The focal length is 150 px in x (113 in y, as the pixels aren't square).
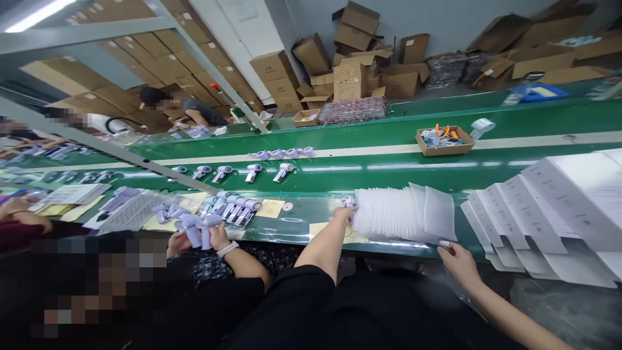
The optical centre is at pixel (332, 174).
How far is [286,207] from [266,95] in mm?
3267

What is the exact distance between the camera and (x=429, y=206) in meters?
0.55

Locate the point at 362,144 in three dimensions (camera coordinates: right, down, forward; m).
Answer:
(0.262, -0.340, 1.314)

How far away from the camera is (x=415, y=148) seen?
851mm

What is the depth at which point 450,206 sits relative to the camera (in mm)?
582

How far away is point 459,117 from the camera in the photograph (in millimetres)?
1087

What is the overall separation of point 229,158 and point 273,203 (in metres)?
0.58

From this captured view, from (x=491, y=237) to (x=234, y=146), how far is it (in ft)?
6.46

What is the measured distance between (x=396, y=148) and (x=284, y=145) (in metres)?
0.95

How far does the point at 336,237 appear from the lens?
0.38m

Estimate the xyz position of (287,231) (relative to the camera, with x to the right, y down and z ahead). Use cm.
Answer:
(-18.5, 31.7, 64.3)

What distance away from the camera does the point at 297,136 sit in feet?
3.99

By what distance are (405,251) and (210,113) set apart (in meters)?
2.39

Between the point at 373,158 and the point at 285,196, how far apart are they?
0.55 metres

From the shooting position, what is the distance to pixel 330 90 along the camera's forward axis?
2.80 metres

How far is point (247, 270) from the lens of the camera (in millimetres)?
530

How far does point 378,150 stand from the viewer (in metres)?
0.86

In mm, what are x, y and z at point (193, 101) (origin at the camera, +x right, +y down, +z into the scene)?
(-1527, -1071, 1681)
